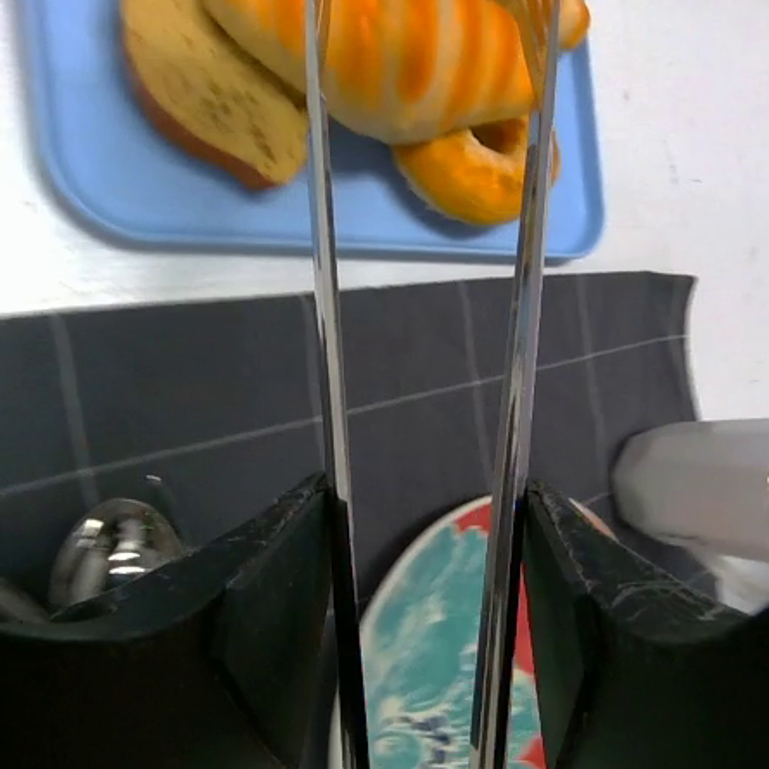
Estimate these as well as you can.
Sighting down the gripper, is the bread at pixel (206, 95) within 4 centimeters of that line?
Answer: No
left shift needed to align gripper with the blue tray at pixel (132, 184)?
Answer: Yes
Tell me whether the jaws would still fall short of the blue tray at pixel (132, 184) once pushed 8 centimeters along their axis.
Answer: Yes
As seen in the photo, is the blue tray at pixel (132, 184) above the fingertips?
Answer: Yes.
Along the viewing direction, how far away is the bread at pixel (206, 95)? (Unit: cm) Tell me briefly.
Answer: From where the picture was taken, the bread at pixel (206, 95) is about 25.2 centimeters away.
